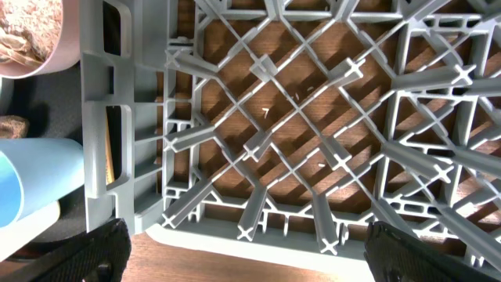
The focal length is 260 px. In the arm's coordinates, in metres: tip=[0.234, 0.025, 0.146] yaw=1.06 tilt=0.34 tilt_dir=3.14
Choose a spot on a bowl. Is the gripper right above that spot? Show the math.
Bowl: pixel (32, 39)
Where the gripper would land: (276, 155)
Error right in the image ≈ -0.228 m
Error up in the image ≈ 0.111 m
Image right, in the arm's axes = (cos(yaw), sin(yaw)) = (cos(1.06), sin(1.06)) = (0.489, 0.872)
Image up, in the arm's axes = (-sin(yaw), cos(yaw)) = (-0.872, 0.489)
Move = error right × image right + error up × image up = -0.228 × (0.489, 0.872) + 0.111 × (-0.872, 0.489) = (-0.208, -0.145) m
Target = tip + move = (0.234, 0.025) + (-0.208, -0.145) = (0.026, -0.120) m
Distance to move = √((-0.208)² + (-0.145)²) = 0.254 m
Lined up (within 0.02 m)? 0.254 ≥ 0.02, so no
